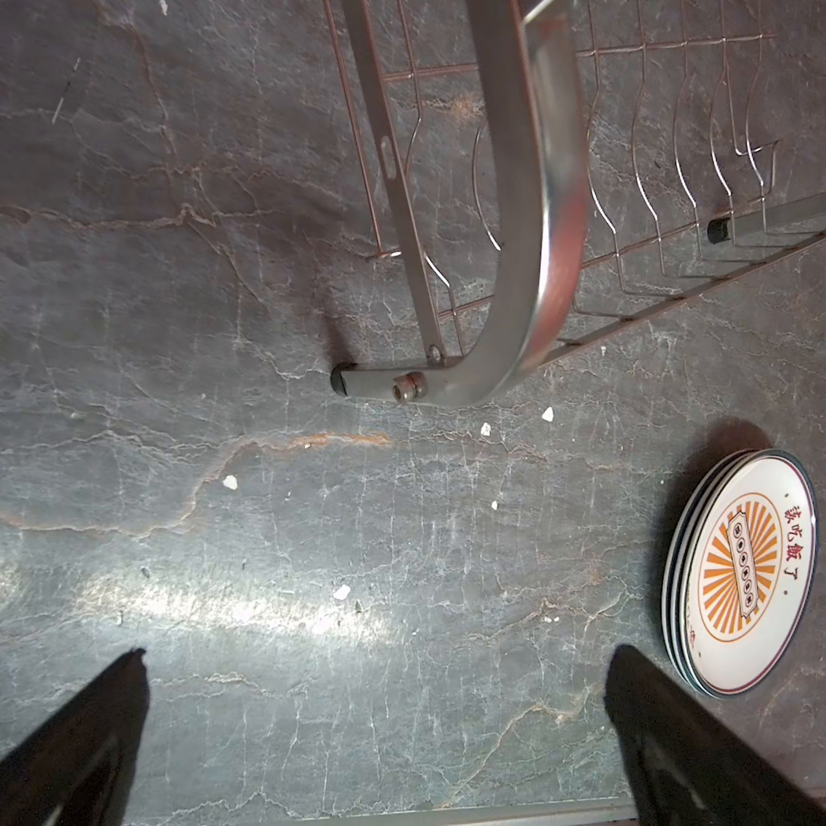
**Question:** If this photo were mirrored left to right, would the part of the dish rack located at column 614, row 239 end up on the left half?
**Answer:** yes

**Question:** Which side edge, right or left, could the plate located at column 743, row 604 reach with the shorter sideways trip?
**Answer:** right

